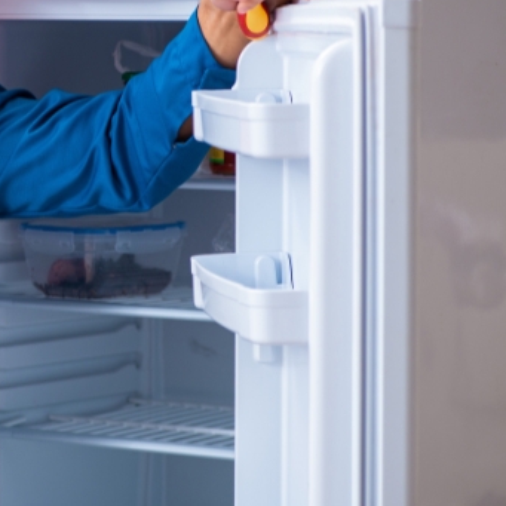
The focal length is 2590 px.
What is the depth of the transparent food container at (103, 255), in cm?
252.5
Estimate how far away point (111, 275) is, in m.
2.518
